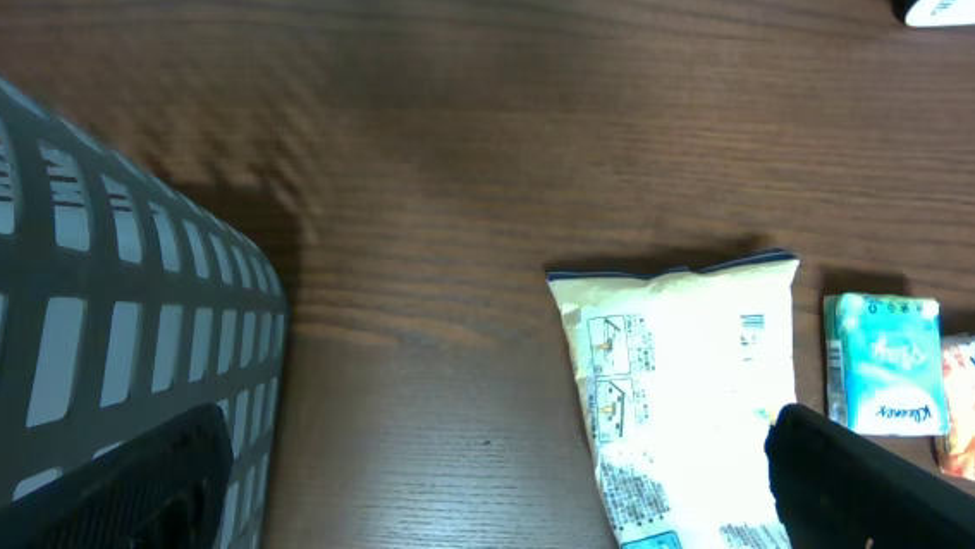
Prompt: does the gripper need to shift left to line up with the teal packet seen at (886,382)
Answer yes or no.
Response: No.

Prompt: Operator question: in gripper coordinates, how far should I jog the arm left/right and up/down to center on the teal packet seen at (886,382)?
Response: 207 mm right / 123 mm down.

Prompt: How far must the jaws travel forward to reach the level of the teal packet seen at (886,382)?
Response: 158 mm.

